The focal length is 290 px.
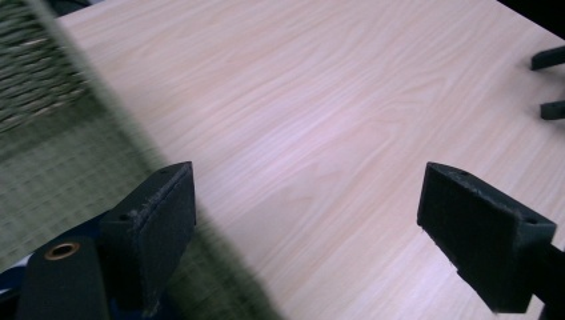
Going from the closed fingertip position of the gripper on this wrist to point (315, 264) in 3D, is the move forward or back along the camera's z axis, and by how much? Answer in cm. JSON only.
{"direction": "forward", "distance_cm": 13.2}

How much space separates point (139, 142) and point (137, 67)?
221mm

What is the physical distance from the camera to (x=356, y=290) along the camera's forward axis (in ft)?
0.786

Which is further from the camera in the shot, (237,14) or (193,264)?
(237,14)

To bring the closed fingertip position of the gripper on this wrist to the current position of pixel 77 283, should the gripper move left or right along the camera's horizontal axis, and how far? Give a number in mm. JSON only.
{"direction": "left", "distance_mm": 46}

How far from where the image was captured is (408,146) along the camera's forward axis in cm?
30.9

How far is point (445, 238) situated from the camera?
0.084 metres

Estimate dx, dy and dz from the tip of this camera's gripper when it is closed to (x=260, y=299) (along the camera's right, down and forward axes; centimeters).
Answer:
(-1.9, 5.2, 1.0)

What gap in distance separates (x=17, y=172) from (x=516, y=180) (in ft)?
1.577

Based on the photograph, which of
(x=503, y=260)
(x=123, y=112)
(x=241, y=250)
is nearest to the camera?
(x=503, y=260)

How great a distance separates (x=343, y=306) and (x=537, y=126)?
0.318 meters

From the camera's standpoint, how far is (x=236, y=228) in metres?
0.254

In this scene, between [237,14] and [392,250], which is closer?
[392,250]

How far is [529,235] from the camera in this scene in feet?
0.203

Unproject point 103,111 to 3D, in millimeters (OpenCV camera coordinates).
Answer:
(-179, -49, 287)

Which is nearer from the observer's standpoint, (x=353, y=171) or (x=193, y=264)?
(x=193, y=264)

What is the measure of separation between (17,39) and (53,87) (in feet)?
0.168

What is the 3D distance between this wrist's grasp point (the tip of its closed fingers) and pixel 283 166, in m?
0.171

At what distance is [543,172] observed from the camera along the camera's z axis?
310 mm

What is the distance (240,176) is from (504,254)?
0.229 m

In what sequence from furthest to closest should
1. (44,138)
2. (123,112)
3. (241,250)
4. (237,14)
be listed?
1. (237,14)
2. (44,138)
3. (241,250)
4. (123,112)

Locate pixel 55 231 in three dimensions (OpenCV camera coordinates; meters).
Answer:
(-0.184, 0.058, 0.232)

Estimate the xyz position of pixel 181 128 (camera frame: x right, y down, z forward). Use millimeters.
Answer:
(-103, -32, 296)

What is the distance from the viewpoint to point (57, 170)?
0.256 metres

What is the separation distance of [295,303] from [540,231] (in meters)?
0.202

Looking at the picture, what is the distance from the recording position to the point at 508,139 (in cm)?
32.6

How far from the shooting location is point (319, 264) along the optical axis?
0.806 ft
